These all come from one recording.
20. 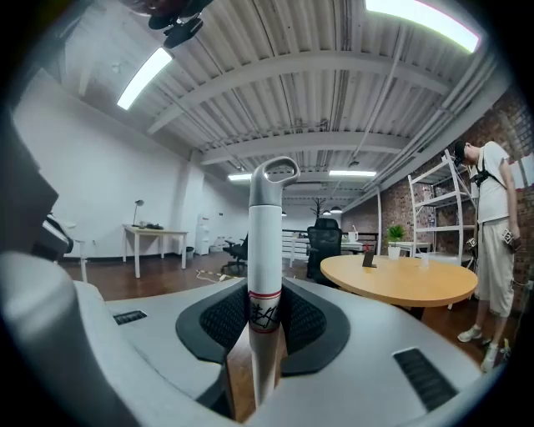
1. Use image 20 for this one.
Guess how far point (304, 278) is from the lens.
3.57 m
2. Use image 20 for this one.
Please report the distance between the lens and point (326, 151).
4.35 m
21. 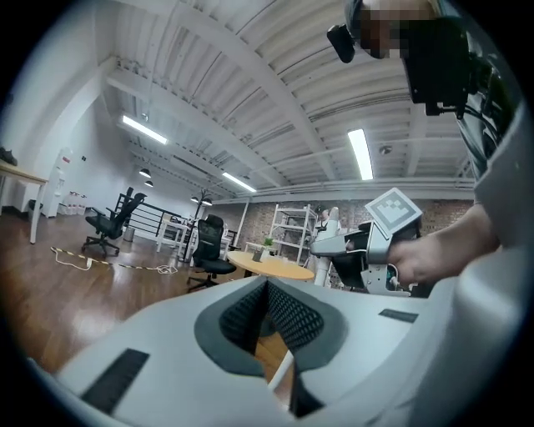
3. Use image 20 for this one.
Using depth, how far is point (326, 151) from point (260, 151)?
2.57 m
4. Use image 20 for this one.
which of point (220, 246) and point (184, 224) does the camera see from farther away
Point (220, 246)
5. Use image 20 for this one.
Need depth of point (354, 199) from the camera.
7.51 m
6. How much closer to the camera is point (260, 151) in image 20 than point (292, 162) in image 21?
0.62 m
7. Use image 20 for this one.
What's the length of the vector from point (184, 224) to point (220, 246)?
2.74 m
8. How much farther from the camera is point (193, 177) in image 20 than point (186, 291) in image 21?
2.72 m
